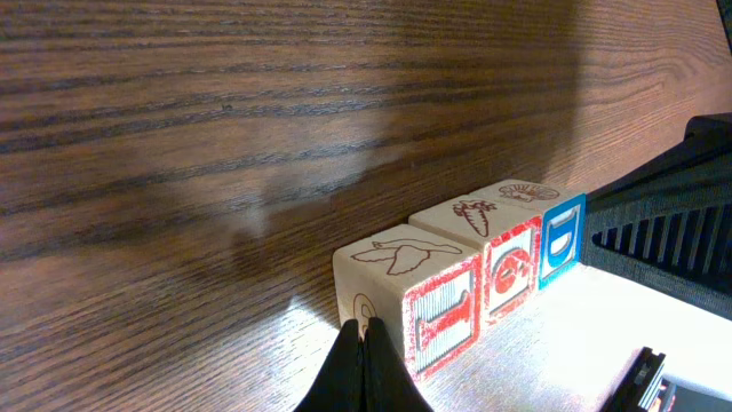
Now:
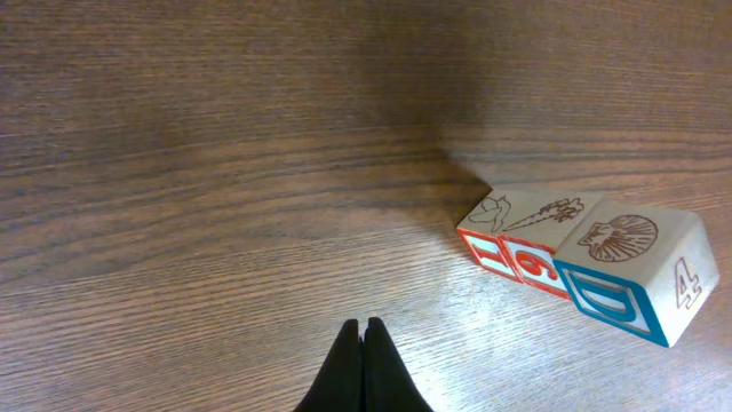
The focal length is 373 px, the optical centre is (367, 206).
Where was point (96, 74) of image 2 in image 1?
out of view
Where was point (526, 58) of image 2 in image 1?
out of view
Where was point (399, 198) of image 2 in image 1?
[125, 218]
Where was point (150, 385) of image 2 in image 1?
out of view
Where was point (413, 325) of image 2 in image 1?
out of view
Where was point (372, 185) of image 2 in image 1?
[24, 204]
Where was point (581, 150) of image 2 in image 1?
[483, 81]
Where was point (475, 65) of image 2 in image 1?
out of view
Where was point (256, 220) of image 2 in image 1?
out of view
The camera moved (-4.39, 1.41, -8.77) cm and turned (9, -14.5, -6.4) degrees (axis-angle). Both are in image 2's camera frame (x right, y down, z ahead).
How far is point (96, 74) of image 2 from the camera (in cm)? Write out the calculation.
Same point in image 1: out of view, so can't triangulate
Depth ≈ 11.9 cm
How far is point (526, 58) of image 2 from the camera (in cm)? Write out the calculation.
Same point in image 1: out of view, so can't triangulate
Depth ≈ 19.2 cm
